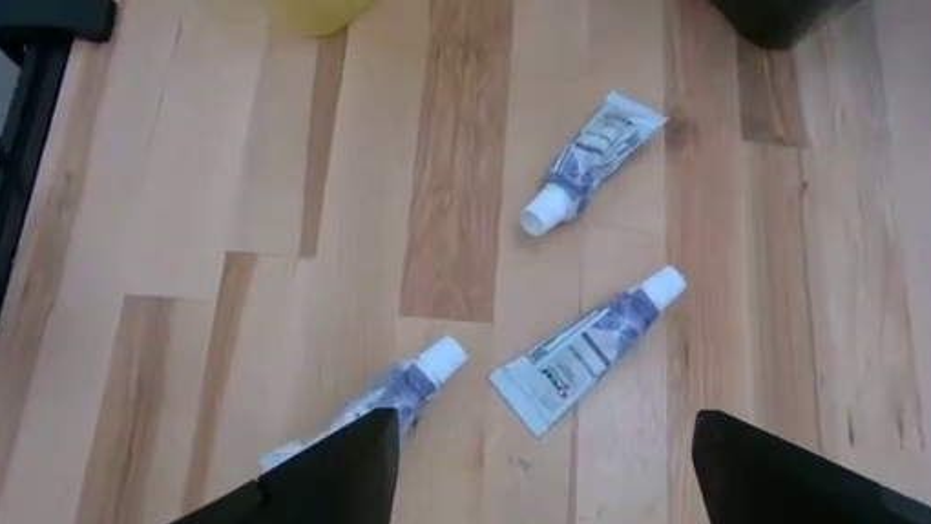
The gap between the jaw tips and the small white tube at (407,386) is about 6 inches.
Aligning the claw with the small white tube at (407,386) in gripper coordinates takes 2 inches to the left and 2 inches down.
